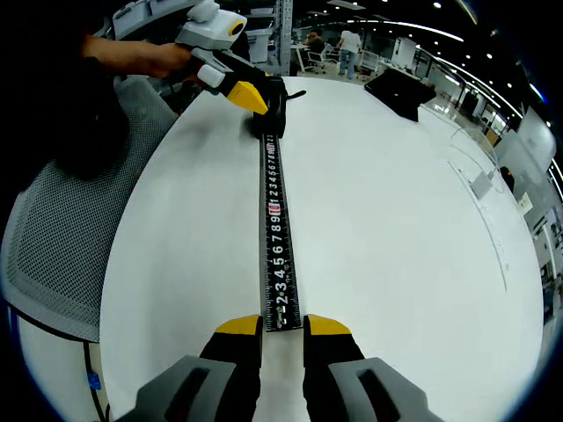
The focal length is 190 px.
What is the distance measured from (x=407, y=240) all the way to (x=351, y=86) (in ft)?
1.842

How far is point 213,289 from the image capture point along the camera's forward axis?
5.42 inches

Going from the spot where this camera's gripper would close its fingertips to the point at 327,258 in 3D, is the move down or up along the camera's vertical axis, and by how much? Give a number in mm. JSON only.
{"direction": "up", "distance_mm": 32}

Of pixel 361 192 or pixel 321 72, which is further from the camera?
pixel 321 72

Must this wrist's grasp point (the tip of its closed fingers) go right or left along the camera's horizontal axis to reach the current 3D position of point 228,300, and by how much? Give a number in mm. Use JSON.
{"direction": "left", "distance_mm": 47}

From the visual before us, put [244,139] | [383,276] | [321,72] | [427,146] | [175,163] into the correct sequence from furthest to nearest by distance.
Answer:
1. [321,72]
2. [427,146]
3. [244,139]
4. [175,163]
5. [383,276]

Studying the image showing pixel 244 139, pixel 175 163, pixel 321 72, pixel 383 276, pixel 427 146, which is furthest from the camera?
pixel 321 72

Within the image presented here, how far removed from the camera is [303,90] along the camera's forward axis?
388 millimetres

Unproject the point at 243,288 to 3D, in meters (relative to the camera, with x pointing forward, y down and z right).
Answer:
(0.140, 0.052, -0.032)

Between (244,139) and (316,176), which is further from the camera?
(244,139)

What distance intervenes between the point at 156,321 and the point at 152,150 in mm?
299

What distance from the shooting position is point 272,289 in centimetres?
12.4

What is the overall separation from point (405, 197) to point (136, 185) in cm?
36.4

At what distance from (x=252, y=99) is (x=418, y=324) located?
0.285m

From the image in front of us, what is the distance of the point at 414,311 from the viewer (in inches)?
5.08

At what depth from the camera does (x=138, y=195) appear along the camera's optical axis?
0.621 ft

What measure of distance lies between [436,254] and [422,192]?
0.095m

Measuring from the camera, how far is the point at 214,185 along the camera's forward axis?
195 millimetres

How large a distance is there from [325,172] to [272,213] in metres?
0.091

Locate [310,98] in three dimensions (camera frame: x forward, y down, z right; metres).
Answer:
(0.348, -0.281, 0.062)

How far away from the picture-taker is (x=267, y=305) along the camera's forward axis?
0.116 metres

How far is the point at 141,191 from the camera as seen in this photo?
19.3 centimetres

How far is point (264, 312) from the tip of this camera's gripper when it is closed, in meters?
0.019

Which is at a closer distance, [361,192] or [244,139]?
[361,192]

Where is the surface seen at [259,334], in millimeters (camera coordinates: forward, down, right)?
(83, 57, -12)

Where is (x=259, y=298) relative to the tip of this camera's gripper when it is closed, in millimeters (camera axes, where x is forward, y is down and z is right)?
(11, -4, -23)

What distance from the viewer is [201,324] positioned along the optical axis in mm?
121
